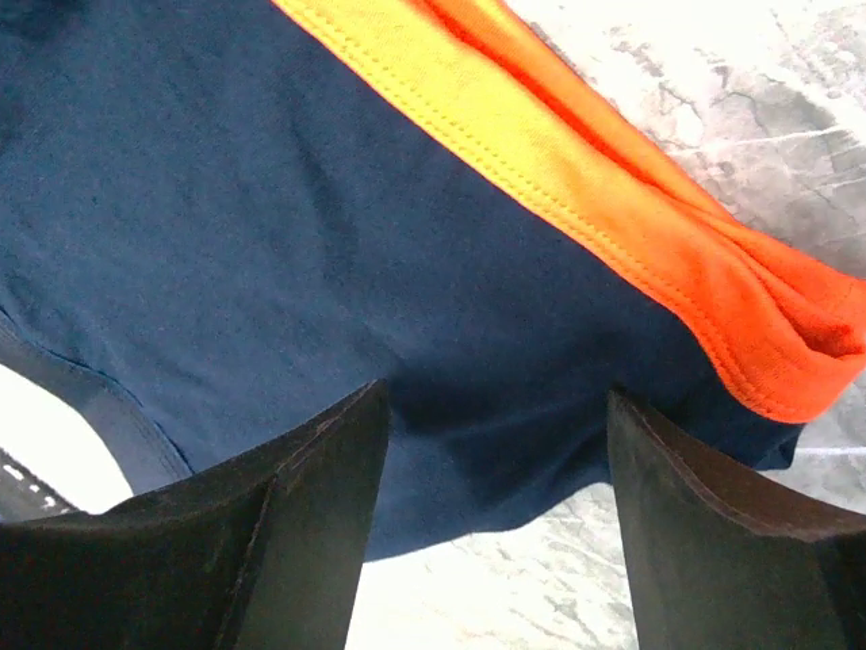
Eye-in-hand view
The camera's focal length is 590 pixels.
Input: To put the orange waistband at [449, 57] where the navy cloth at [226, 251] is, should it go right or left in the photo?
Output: Left
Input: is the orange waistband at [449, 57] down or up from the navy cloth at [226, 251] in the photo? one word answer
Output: Up
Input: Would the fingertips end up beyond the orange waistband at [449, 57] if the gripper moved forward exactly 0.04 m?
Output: Yep
